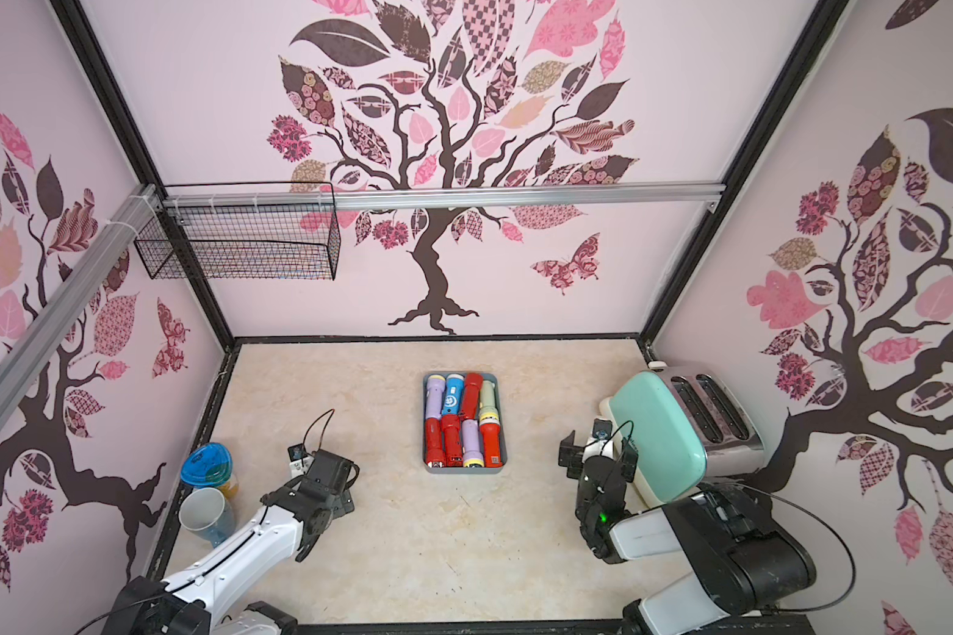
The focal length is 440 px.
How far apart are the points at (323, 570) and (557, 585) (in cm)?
44.5
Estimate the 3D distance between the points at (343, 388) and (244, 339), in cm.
37.9
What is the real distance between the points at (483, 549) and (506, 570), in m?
0.06
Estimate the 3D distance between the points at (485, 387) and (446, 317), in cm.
26.1
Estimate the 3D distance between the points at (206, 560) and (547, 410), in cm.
81.8
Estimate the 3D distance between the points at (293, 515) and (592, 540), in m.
0.47
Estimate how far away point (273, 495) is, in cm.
62.5
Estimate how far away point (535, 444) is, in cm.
103.2
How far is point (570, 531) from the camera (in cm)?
89.6
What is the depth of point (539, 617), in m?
0.79
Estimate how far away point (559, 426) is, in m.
1.07
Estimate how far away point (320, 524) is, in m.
0.64
